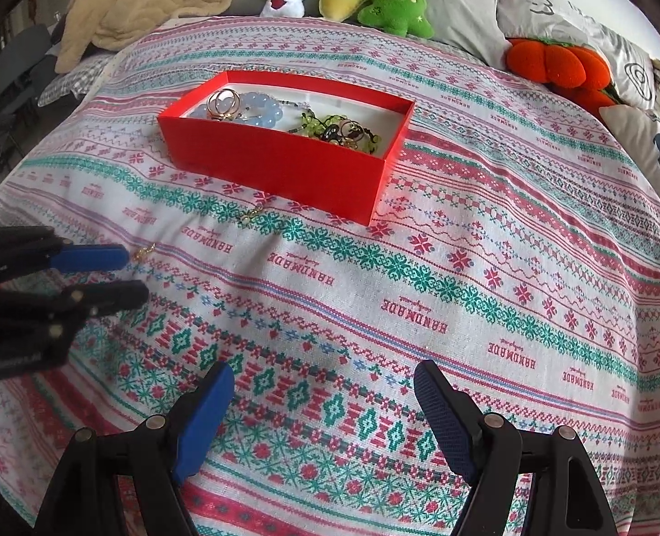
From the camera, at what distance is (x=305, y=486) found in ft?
0.312

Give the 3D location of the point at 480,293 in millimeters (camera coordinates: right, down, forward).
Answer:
(97, 15, 163)

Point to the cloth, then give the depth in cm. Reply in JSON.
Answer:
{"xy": [460, 289], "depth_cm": 16.2}

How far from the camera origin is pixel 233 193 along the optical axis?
0.197 meters

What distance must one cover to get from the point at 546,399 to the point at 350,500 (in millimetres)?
139

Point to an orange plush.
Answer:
(560,65)

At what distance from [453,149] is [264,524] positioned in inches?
12.01

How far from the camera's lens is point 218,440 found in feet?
0.327

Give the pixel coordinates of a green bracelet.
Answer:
(323,122)

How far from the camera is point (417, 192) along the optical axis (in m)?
0.204

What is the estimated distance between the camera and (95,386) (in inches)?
4.24

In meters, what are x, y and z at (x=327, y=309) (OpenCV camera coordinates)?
(-0.001, 0.023, 0.152)

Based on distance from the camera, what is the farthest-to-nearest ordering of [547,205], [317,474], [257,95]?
1. [547,205]
2. [257,95]
3. [317,474]

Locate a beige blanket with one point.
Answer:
[132, 11]

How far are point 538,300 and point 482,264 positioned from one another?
56 mm

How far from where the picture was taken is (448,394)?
8.2 centimetres

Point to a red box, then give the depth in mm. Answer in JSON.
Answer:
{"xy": [277, 162], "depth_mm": 169}

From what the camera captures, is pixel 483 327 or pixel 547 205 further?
pixel 547 205

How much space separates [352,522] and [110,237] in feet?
0.791

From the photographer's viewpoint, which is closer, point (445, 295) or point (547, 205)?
point (445, 295)

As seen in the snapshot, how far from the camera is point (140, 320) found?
0.137 m

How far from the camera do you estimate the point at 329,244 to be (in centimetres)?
17.6
